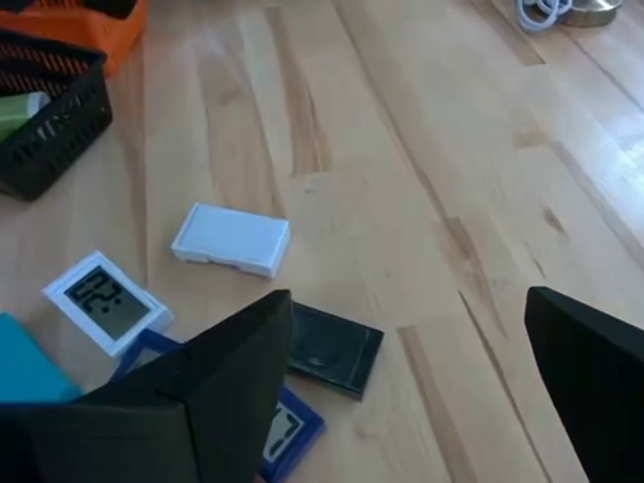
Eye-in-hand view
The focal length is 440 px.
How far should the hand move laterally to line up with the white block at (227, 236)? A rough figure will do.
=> The lateral offset of the white block at (227, 236) from the gripper fingertips is 10 cm to the left.
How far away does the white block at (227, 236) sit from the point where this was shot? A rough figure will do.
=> Along the camera's viewing axis, the white block at (227, 236) is 26 cm out.
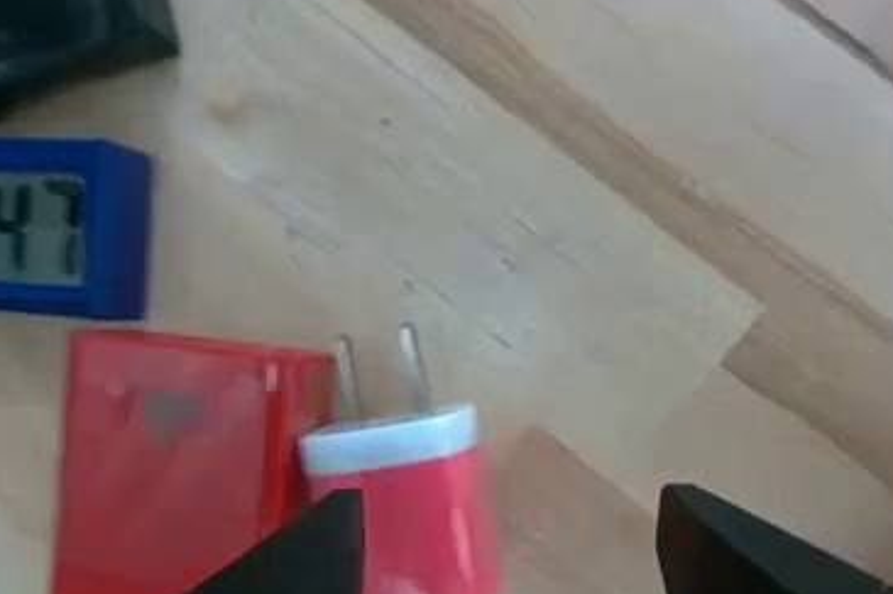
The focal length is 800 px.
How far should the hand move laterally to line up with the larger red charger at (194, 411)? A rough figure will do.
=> The lateral offset of the larger red charger at (194, 411) from the gripper fingertips is 6 cm to the left.
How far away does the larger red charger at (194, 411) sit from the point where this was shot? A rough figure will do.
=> Along the camera's viewing axis, the larger red charger at (194, 411) is 14 cm out.
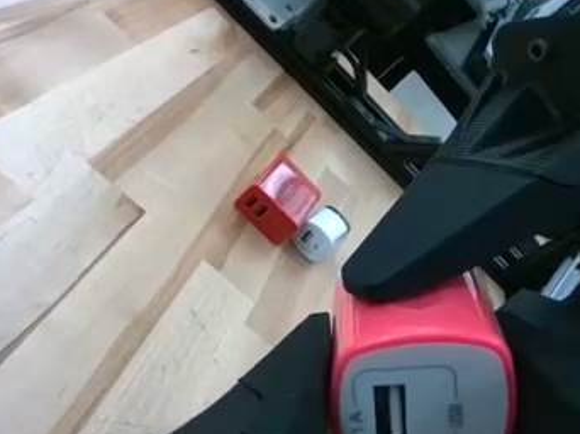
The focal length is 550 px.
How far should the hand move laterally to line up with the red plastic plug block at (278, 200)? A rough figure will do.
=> The lateral offset of the red plastic plug block at (278, 200) from the gripper fingertips is 7 cm to the left.
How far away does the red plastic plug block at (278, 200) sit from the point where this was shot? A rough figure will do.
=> Along the camera's viewing axis, the red plastic plug block at (278, 200) is 39 cm out.
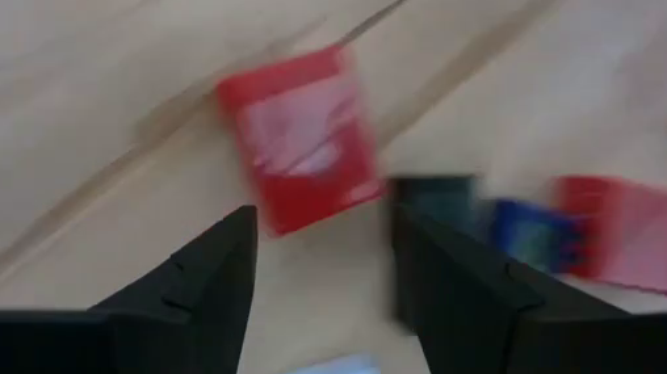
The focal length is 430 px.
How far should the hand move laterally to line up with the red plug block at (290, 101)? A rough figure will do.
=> The lateral offset of the red plug block at (290, 101) from the gripper fingertips is 1 cm to the left.
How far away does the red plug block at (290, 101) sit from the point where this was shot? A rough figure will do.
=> Along the camera's viewing axis, the red plug block at (290, 101) is 15 cm out.
